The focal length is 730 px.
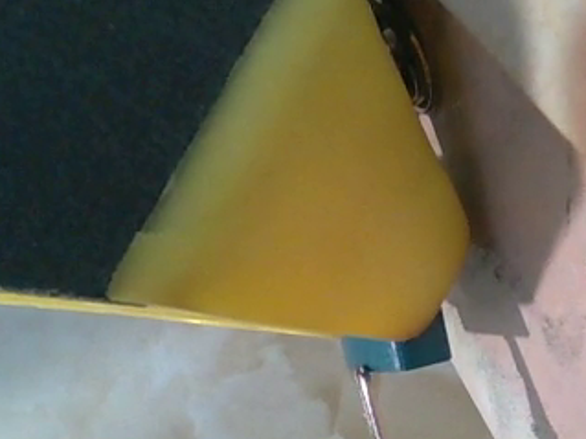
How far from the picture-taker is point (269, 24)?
64mm

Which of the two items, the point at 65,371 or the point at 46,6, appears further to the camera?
the point at 65,371

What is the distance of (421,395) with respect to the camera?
0.550 feet

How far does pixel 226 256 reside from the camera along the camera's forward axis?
0.06m

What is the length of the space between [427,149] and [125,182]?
3.3cm

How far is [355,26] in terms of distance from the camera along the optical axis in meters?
0.07

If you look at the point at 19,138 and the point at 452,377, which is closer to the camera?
the point at 19,138

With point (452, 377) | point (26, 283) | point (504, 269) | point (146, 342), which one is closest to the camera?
point (26, 283)

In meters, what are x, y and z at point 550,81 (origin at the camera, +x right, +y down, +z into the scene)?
(0.022, -0.012, 0.060)

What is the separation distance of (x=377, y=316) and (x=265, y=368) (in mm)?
111

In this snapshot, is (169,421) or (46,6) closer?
(46,6)

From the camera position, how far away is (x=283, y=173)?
6.5 cm

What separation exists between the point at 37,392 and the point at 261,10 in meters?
0.16

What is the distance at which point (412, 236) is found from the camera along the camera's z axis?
0.08 meters

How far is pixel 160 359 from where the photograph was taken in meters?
0.19

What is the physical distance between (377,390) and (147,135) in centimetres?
12.6

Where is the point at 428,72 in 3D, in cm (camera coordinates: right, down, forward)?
(1.8, -1.9, 9.3)

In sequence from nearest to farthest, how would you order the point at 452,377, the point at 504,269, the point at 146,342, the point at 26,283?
1. the point at 26,283
2. the point at 504,269
3. the point at 452,377
4. the point at 146,342

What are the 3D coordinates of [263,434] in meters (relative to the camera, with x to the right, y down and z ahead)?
(-0.007, 0.052, 0.174)

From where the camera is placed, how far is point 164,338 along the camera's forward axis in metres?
0.20

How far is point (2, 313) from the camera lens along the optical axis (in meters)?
0.22
